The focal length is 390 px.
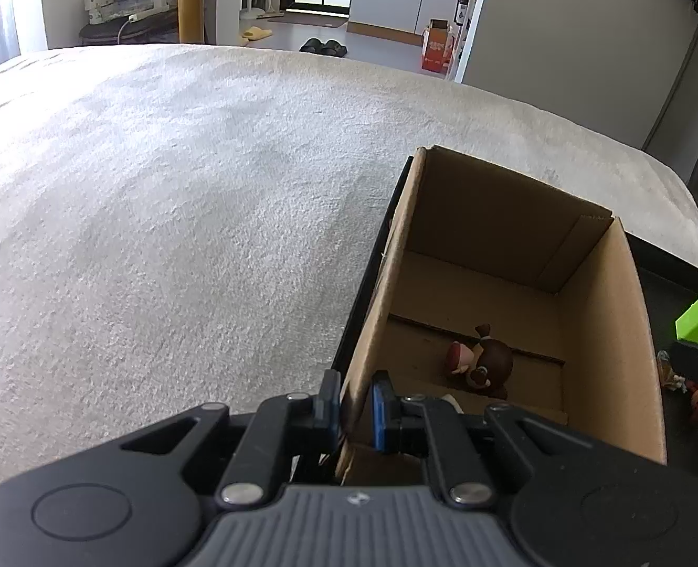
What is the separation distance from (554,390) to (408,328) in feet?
0.386

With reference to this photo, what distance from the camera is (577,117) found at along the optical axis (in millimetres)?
1386

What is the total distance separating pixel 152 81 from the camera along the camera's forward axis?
551mm

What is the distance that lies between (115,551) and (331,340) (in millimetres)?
225

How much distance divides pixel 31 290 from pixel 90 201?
11.7cm

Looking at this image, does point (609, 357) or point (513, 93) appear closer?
point (609, 357)

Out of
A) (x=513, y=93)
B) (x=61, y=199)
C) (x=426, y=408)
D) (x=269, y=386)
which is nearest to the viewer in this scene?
(x=426, y=408)

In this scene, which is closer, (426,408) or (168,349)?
(426,408)

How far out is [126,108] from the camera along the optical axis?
0.477 m

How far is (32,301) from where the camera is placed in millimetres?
251

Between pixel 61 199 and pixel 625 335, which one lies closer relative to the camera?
pixel 625 335

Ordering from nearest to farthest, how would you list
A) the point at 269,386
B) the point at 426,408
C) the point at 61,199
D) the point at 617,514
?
the point at 617,514, the point at 426,408, the point at 269,386, the point at 61,199

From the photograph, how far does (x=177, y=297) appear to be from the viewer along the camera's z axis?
0.887ft

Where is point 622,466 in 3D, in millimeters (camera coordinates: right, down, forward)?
(52, 35, 55)

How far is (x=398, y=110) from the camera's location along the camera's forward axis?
53.7cm

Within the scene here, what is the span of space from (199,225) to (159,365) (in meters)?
0.135

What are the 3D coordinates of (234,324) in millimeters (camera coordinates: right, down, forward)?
(-79, 28, 262)

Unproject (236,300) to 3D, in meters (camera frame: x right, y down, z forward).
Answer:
(-0.081, 0.012, 0.274)

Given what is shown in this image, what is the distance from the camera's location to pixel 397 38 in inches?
92.72

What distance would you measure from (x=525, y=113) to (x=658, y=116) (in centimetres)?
130.0

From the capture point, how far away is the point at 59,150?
396 millimetres

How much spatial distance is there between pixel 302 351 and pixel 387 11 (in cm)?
280.2

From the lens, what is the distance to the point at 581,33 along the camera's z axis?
111.3 cm
